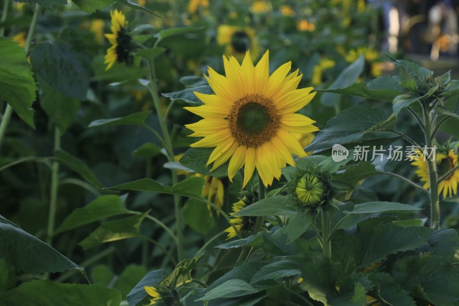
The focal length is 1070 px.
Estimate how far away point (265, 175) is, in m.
1.307
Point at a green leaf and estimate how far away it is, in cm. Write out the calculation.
Position in the image: (174, 189)
Edge pixels: (109, 187), (202, 188)
Apparent size = √((202 - 109)² + (188 - 187)²) = 93 px
Real size ≈ 11.9 cm
Distance from the camera = focal length · real size / apparent size = 1070 · 11.9 / 93 = 136.9 cm
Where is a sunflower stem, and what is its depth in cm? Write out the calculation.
Position in the image: (170, 155)
Edge pixels: (151, 58), (182, 258)
Apparent size = √((182 - 151)² + (258 - 58)²) = 202 px
Real size ≈ 31.4 cm
Distance from the camera = focal length · real size / apparent size = 1070 · 31.4 / 202 = 166.3 cm
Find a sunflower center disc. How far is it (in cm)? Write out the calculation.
Position in the image: (253, 120)
Edge pixels: (242, 144), (263, 96)
Apparent size = √((263 - 242)² + (144 - 96)²) = 52 px
Real size ≈ 6.5 cm
Distance from the camera = focal length · real size / apparent size = 1070 · 6.5 / 52 = 133.8 cm
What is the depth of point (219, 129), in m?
1.328
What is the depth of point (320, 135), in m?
1.348
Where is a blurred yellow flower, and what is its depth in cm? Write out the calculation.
Position in the image: (237, 41)
Edge pixels: (217, 31), (259, 51)
Apparent size = √((259 - 217)² + (51 - 31)²) = 47 px
Real size ≈ 14.5 cm
Distance from the camera = focal length · real size / apparent size = 1070 · 14.5 / 47 = 330.1 cm
